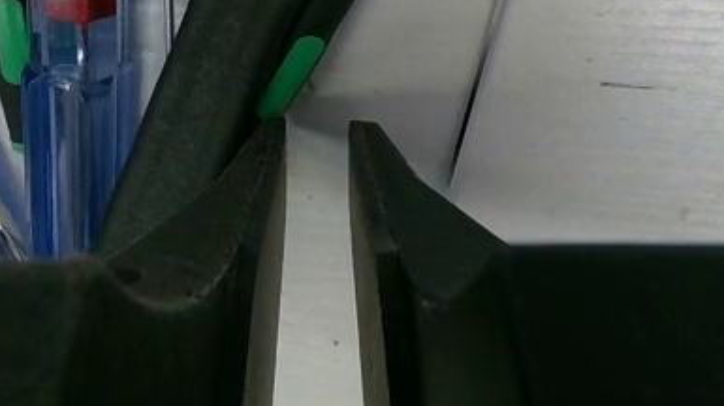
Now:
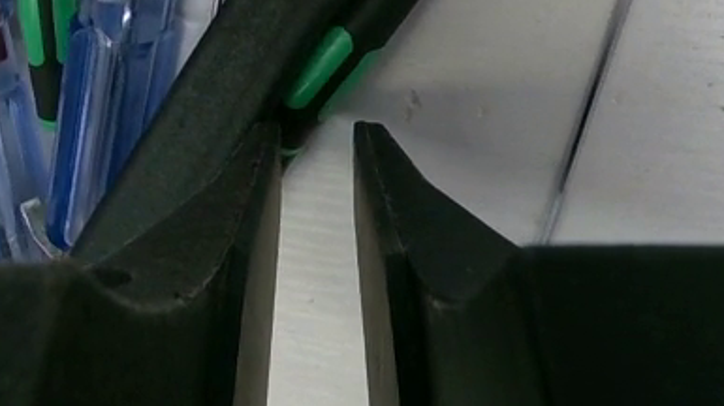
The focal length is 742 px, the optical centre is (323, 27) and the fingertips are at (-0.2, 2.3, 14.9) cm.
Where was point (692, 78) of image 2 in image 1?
[573, 54]
